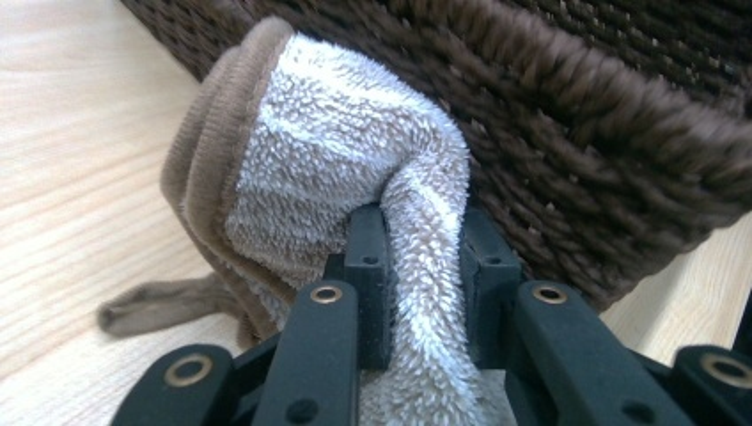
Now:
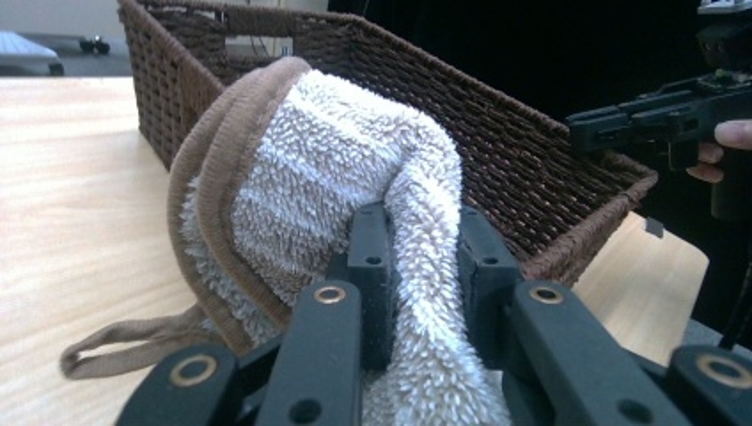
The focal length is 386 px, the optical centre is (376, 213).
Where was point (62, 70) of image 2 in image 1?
out of view
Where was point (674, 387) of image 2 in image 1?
on the gripper
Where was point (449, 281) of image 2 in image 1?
moved
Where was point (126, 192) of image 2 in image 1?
[84, 51]
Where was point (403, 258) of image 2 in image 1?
moved
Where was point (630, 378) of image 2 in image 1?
on the gripper
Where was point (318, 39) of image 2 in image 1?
out of view
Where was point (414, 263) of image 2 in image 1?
moved
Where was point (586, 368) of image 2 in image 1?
on the gripper
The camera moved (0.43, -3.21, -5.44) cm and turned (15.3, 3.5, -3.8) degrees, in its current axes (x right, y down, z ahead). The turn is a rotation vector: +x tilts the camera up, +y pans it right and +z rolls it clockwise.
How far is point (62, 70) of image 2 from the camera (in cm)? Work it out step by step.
Match in image 1: out of view, so can't triangulate
Depth by eye ≈ 163.7 cm
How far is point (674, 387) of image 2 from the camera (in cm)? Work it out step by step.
Match in image 1: it moves with the camera, so can't triangulate
Depth by eye ≈ 5.8 cm
